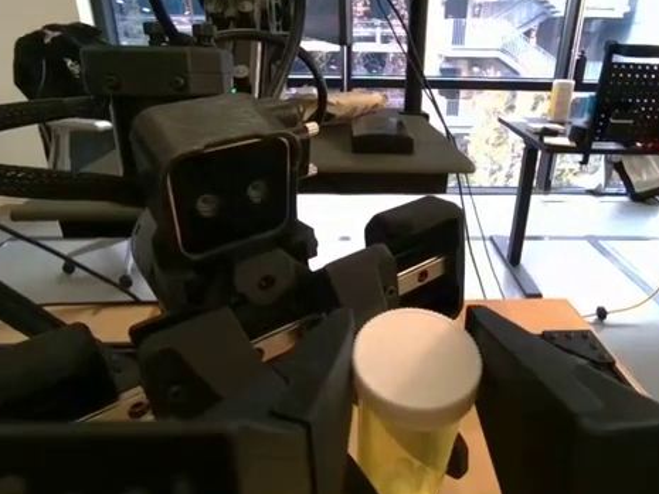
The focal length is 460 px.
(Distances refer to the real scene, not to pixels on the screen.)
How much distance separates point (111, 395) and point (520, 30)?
12.123 ft

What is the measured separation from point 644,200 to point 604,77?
6.504ft

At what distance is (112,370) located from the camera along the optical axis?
0.454 feet

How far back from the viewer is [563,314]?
58.9 centimetres

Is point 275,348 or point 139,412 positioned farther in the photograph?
point 275,348

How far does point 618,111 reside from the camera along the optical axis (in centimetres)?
178.2

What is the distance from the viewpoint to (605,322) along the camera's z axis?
1.982 m

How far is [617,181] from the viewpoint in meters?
3.397

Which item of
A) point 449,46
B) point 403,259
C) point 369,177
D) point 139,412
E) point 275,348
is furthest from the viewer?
point 449,46

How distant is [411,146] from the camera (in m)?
0.822

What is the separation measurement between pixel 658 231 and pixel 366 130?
116.38 inches

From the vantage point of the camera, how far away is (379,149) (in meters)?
0.826

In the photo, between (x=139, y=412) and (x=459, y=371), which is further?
(x=139, y=412)

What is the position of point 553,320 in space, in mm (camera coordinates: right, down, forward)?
(296, 97, 580)

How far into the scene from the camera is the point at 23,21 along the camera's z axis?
2899 mm

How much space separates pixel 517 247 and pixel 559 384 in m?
2.615

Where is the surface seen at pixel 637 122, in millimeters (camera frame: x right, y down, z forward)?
(1289, -525, 1797)

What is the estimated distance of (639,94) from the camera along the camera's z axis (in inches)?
68.58

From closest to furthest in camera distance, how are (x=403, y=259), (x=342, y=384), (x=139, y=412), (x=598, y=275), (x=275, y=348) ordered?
(x=342, y=384), (x=139, y=412), (x=275, y=348), (x=403, y=259), (x=598, y=275)

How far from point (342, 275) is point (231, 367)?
59mm

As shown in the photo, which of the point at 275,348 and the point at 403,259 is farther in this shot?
the point at 403,259

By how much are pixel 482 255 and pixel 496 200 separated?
3.164 ft

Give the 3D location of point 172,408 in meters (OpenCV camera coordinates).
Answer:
(-0.044, 0.046, 0.134)
